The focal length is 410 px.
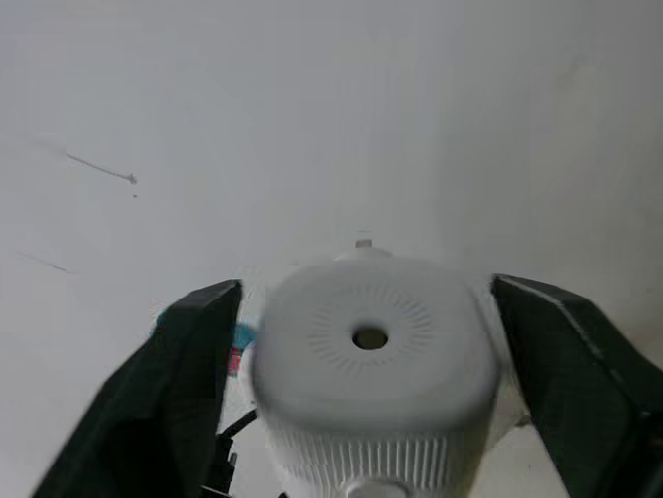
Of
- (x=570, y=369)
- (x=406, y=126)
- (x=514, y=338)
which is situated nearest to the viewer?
(x=570, y=369)

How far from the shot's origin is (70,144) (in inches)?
7.74

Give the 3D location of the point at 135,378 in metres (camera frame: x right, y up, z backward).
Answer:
(-0.031, -0.021, -0.063)

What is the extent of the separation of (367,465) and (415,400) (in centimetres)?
1.5

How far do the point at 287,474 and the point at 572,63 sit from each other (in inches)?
6.69

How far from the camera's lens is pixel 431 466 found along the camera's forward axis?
75 mm

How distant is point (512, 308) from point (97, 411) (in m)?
0.084

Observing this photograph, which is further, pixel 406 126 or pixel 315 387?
pixel 406 126

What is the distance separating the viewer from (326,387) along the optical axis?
0.250ft

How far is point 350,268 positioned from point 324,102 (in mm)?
104

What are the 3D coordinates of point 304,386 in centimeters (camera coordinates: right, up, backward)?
(-0.6, -2.6, -7.7)

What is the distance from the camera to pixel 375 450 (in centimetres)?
7.2

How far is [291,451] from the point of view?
0.255 feet

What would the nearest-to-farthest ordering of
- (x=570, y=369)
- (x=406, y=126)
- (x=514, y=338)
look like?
(x=570, y=369), (x=514, y=338), (x=406, y=126)

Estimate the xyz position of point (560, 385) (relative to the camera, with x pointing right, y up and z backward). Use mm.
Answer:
(41, -25, -72)

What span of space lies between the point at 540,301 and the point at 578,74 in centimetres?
12.1

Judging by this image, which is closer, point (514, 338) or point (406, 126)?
point (514, 338)

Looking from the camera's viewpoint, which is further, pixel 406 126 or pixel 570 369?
pixel 406 126

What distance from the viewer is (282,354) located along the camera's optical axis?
3.27 inches

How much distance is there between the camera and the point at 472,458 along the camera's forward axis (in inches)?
3.19

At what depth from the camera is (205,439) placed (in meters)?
0.075

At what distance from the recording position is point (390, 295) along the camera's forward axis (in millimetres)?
92

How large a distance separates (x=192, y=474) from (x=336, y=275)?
51 mm
